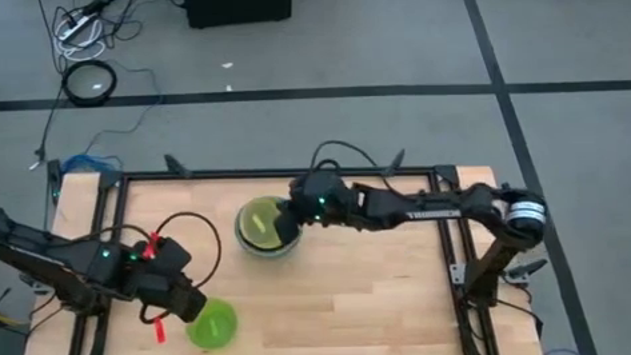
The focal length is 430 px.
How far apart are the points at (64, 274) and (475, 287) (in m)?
0.860
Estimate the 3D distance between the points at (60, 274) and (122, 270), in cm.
27.7
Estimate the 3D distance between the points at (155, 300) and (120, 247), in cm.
10.1
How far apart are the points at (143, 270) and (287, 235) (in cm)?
30.8
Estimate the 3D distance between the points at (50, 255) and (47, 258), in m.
0.006
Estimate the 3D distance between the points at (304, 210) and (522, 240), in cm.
40.2
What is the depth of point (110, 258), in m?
0.648
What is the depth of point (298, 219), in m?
0.898
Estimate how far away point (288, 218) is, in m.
0.873
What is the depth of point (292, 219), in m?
0.877
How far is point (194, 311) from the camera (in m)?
0.778
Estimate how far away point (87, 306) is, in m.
0.905
